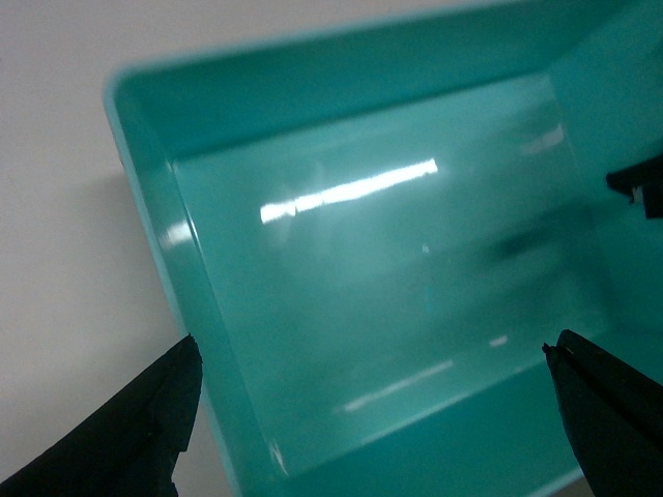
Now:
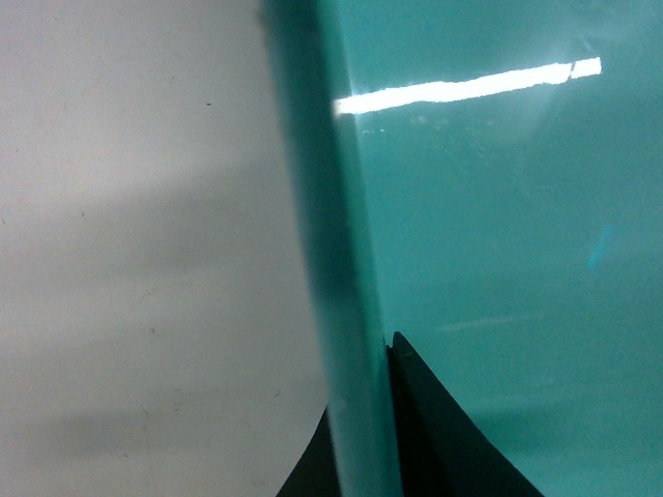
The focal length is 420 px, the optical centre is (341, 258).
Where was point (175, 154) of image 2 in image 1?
[102, 249]
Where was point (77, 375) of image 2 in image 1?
[39, 395]
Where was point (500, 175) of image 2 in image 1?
[275, 239]
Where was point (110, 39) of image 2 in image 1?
[59, 194]
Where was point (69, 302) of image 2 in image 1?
[35, 346]
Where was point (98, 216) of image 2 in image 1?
[54, 290]
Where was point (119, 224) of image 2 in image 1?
[68, 293]
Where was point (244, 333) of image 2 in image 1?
[152, 345]
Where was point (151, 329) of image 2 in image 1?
[92, 354]
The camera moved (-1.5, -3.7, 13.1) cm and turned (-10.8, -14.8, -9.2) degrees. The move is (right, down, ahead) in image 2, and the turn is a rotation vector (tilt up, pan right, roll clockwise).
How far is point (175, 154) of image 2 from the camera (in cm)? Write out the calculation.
Same point in image 1: (102, 249)
Lens distortion: small
With the camera's turn undone = (102, 249) rotated by (10.8, 14.8, 9.2) degrees = (235, 146)
Disparity in x = 235 − 175 = 60 px
Pixels from centre = 235 − 341 = -106 px
Depth = (focal length × move right − pixels from centre × move ahead) / disparity = (420 × (-1.5) − (-106) × 13.1) / 60 = (-630 − (-1388.6)) / 60 = 758.6 / 60 = 12.6 cm
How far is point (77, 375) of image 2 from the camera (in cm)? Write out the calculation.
Same point in image 1: (39, 395)
Lens distortion: small
With the camera's turn undone = (39, 395) rotated by (10.8, 14.8, 9.2) degrees = (178, 266)
Disparity in y = 266 − 375 = -109 px
Pixels from centre = 266 − 258 = 8 px
Depth = (focal length × move down − pixels from centre × move ahead) / disparity = (420 × (-3.7) − 8 × 13.1) / (-109) = (-1554 − 104.8) / (-109) = -1658.8 / (-109) = 15.2 cm
